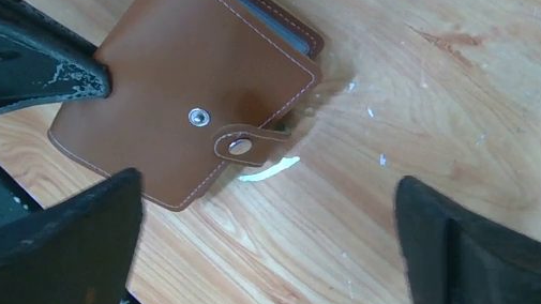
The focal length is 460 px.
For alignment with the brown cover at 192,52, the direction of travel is left.
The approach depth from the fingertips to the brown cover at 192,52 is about 5.1 centimeters.
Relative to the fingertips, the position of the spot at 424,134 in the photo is higher.
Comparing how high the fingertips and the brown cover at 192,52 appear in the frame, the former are lower.
